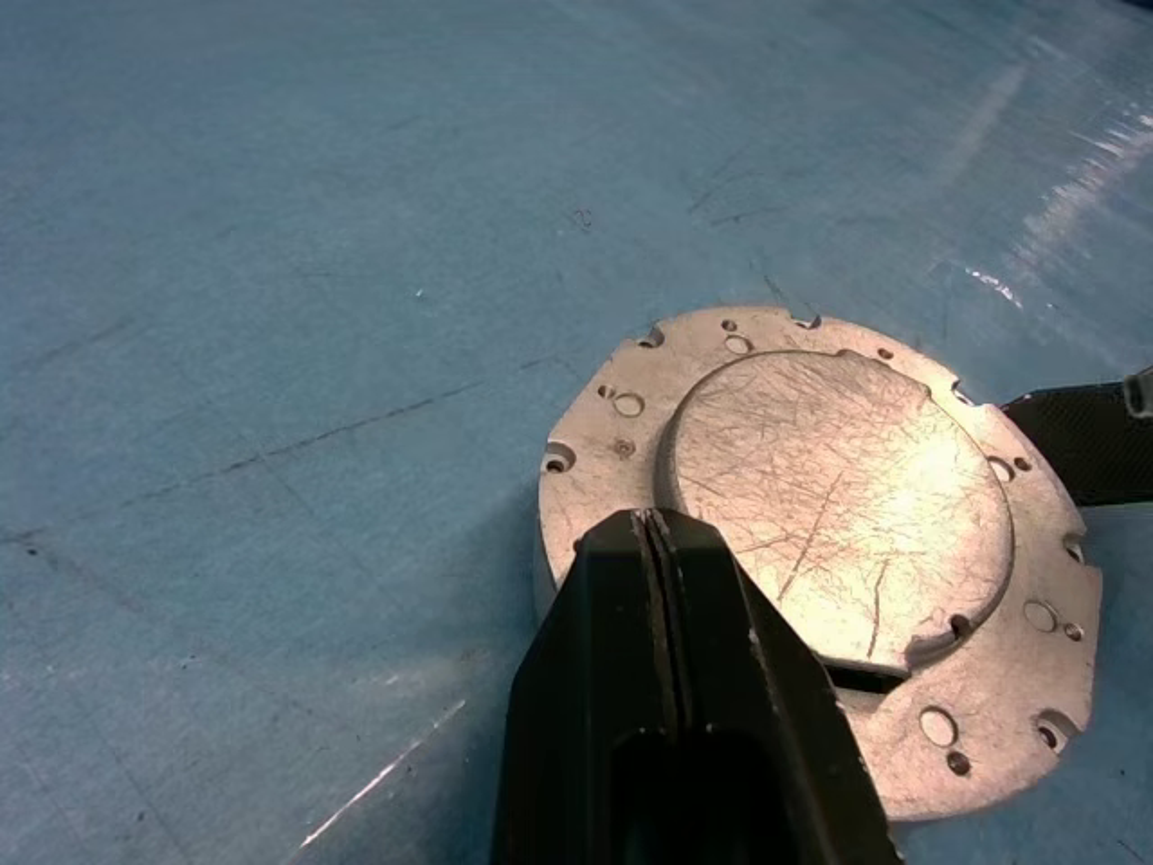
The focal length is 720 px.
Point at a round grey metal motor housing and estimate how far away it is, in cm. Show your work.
Location: (887, 505)
Edges: (581, 393), (1091, 695)
Size in the image = sqrt((1091 - 581)^2 + (695 - 393)^2) = 593 px
Real size ≈ 8.7 cm
Depth = focal length * real size / size in the image = 720 * 8.7 / 593 = 10.6 cm
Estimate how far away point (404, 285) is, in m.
0.175
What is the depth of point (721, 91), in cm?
27.8
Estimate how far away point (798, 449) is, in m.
0.112
